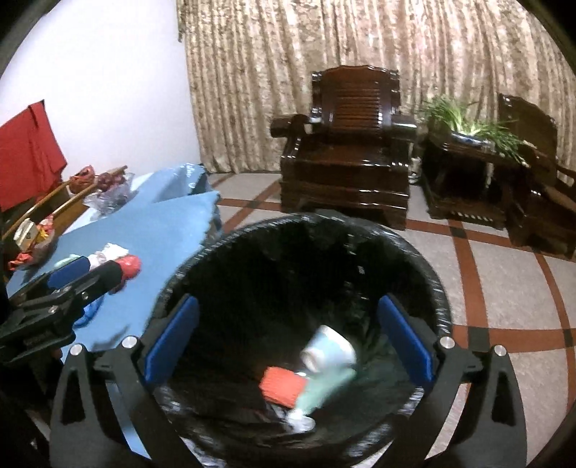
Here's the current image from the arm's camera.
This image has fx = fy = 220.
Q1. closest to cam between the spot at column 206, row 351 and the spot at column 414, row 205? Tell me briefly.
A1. The spot at column 206, row 351 is in front.

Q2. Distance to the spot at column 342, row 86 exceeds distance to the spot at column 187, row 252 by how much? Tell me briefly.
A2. Close to 1013 mm.

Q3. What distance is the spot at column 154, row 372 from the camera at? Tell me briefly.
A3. I'd say 59 mm.

